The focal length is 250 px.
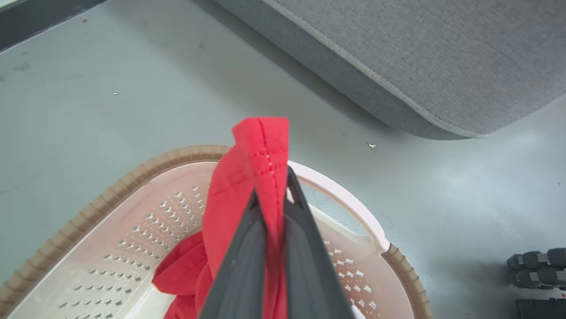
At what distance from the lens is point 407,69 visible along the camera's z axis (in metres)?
0.275

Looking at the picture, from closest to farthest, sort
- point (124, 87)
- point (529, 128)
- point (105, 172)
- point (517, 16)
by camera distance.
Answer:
1. point (517, 16)
2. point (105, 172)
3. point (124, 87)
4. point (529, 128)

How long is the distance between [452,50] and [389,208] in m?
0.233

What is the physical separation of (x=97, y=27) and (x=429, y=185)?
599 millimetres

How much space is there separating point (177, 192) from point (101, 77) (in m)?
0.266

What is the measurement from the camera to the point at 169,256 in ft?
0.781

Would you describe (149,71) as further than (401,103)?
Yes

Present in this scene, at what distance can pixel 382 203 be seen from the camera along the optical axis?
383 mm

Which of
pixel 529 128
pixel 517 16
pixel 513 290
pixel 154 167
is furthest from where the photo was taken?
pixel 529 128

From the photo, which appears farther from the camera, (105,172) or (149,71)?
(149,71)

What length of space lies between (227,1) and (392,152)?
1.186 feet

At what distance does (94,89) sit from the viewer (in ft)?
1.049

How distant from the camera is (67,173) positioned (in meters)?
0.271

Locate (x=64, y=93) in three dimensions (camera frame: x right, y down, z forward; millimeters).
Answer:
(-291, -89, 305)

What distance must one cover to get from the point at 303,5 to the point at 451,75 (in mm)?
183

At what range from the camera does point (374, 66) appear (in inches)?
11.57

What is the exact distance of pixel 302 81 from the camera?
433 mm

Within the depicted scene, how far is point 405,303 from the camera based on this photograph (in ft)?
0.584

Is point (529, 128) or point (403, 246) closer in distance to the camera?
point (403, 246)

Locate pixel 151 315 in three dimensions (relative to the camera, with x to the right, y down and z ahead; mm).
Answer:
(-133, 158, 234)

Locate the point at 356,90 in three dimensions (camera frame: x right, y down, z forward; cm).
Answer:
(10.2, -9.6, 34.2)

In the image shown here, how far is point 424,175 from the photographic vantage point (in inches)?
16.81

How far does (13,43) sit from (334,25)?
437 mm
